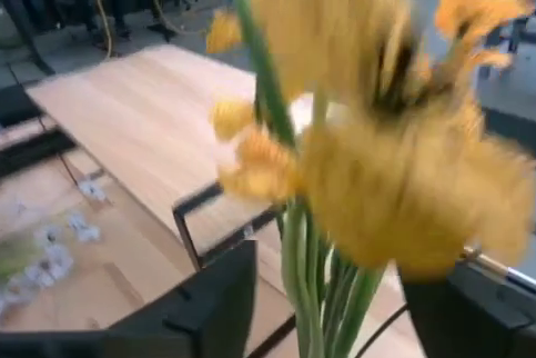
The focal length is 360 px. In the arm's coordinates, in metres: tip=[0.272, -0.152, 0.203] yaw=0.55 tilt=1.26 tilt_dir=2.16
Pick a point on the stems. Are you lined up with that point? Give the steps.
Stems: at (315, 279)
Going straight down, the gripper lands at: (339, 282)
Error right in the picture ≈ -0.007 m
Error up in the picture ≈ 0.002 m
Picture right, in the arm's axes = (cos(yaw), sin(yaw)) = (cos(0.55), sin(0.55)) = (0.853, 0.523)
Picture up, in the arm's axes = (-sin(yaw), cos(yaw)) = (-0.523, 0.853)
Move = error right × picture right + error up × picture up = -0.007 × (0.853, 0.523) + 0.002 × (-0.523, 0.853) = (-0.007, -0.002) m
Target = tip + move = (0.272, -0.152) + (-0.007, -0.002) = (0.265, -0.154) m
Distance to move = √((-0.007)² + (-0.002)²) = 0.007 m
Lined up (within 0.02 m)? 0.007 < 0.02, so yes
